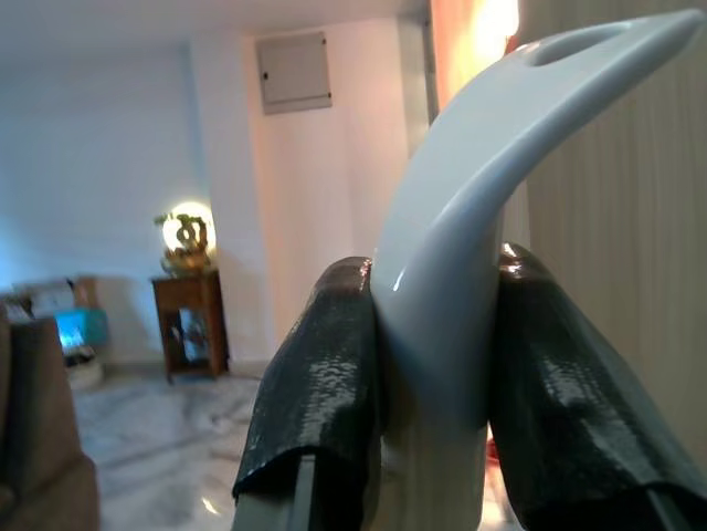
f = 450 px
**Question:** which one is more distant point (x=409, y=431) or point (x=676, y=314)
Options: point (x=409, y=431) | point (x=676, y=314)
**Answer:** point (x=676, y=314)

**Question:** which one is more distant point (x=683, y=159) or point (x=418, y=282)
Options: point (x=418, y=282) | point (x=683, y=159)
**Answer:** point (x=683, y=159)

**Question:** which one is more distant point (x=667, y=247) or point (x=379, y=303)
Options: point (x=667, y=247) | point (x=379, y=303)
**Answer:** point (x=667, y=247)

**Question:** What's the depth to point (x=667, y=269)?
Options: 52.4 in | 21.2 in | 33.3 in | 13.5 in
**Answer:** 33.3 in

**Question:** What's the distance between point (x=676, y=314) and point (x=379, y=303)?
Options: 18.5 in | 39.5 in
**Answer:** 39.5 in

